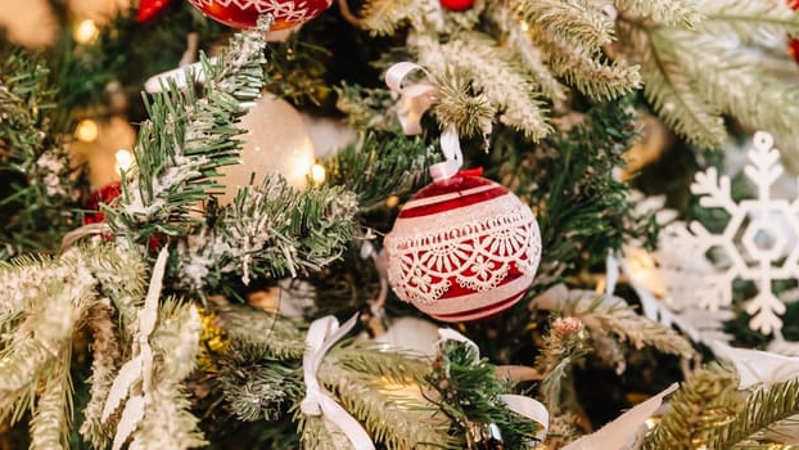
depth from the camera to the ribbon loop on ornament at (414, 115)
544 mm.
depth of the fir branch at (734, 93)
619 mm.
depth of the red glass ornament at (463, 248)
496 mm.
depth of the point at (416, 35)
553 mm.
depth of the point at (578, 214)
586 mm.
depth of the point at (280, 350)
506 mm.
